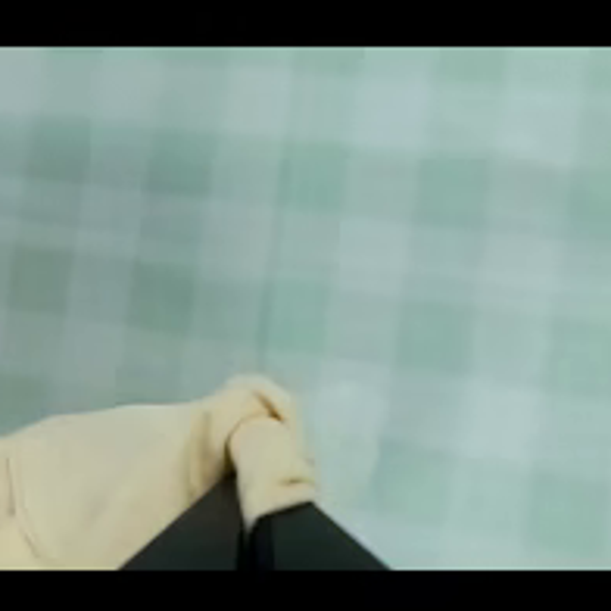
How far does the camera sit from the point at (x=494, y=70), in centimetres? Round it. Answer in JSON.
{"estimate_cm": 42}
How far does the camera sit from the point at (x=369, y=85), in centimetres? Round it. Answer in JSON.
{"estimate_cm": 43}
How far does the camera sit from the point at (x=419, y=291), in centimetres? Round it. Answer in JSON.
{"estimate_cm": 41}
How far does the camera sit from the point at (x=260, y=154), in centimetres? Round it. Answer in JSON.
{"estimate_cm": 43}
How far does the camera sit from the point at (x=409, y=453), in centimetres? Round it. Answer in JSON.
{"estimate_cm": 40}
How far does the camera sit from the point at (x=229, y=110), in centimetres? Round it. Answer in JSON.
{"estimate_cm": 44}
